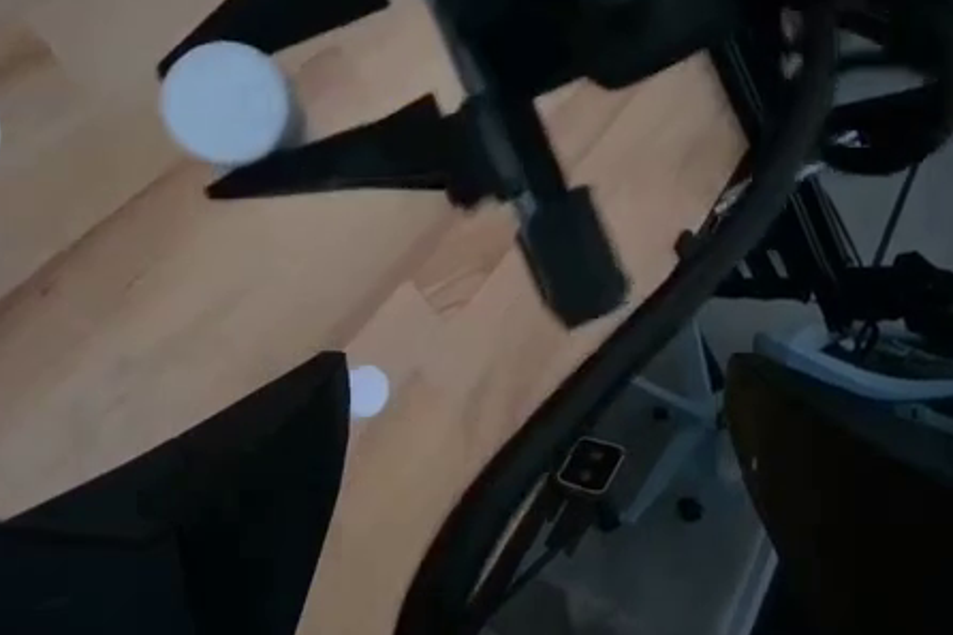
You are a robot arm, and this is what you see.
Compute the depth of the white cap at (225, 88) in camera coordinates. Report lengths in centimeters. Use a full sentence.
The camera is separated from the white cap at (225, 88) by 18.8 cm.
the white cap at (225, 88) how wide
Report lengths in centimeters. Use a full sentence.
Edge to edge, the white cap at (225, 88) spans 3.4 cm.
